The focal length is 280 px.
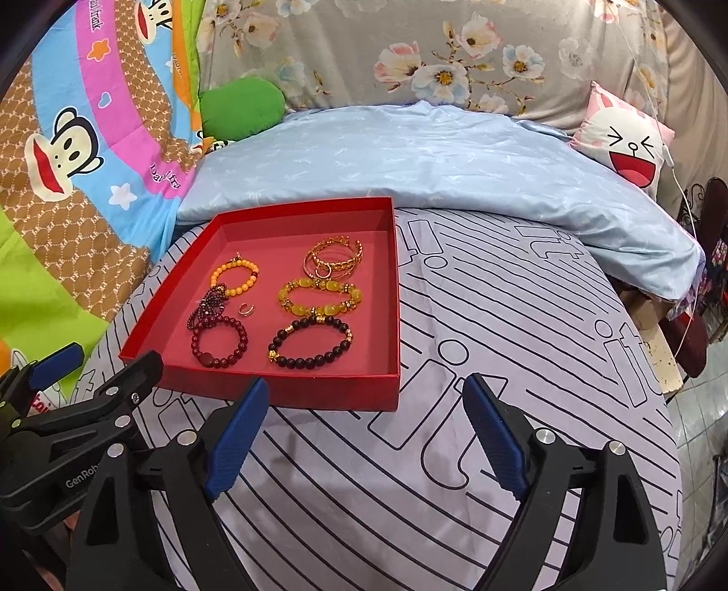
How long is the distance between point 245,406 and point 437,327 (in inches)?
7.32

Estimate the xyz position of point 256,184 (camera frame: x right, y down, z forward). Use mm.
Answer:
(-187, -208, 424)

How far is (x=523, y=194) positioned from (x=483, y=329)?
267 millimetres

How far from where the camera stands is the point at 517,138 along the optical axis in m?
0.643

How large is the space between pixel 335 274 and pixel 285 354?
0.107 metres

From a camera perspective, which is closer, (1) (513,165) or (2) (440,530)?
(2) (440,530)

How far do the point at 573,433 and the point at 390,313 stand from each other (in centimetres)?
18.9

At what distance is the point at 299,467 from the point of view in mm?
164

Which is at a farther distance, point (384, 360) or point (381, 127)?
point (381, 127)

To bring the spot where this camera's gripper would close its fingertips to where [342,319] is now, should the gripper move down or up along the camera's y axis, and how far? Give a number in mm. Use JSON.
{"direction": "up", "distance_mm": 25}

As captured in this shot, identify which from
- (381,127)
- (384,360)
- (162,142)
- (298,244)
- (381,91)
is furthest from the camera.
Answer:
(381,91)

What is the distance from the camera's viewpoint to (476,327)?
0.773 feet

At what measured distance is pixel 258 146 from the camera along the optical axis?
2.114 ft

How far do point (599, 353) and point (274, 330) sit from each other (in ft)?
1.017

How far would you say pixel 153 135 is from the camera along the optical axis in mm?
427

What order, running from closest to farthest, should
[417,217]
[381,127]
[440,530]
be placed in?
[440,530], [417,217], [381,127]

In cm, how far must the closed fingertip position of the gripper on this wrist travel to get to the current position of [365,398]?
4.9

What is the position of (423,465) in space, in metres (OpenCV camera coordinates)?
(0.038, 0.104, 0.161)

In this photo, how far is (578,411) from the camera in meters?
0.165

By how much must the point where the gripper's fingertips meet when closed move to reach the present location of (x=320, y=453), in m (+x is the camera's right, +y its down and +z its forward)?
(-0.032, 0.063, 0.042)

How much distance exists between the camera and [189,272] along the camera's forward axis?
28.2cm

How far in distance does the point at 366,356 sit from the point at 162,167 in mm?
641

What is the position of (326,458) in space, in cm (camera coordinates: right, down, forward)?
(-2.7, 10.2, 16.8)

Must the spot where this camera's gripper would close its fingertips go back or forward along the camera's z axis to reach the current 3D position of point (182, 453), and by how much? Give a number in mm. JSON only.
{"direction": "back", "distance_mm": 72}

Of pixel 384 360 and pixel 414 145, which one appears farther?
pixel 414 145

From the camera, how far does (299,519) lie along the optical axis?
139 millimetres

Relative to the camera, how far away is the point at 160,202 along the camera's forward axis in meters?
0.417
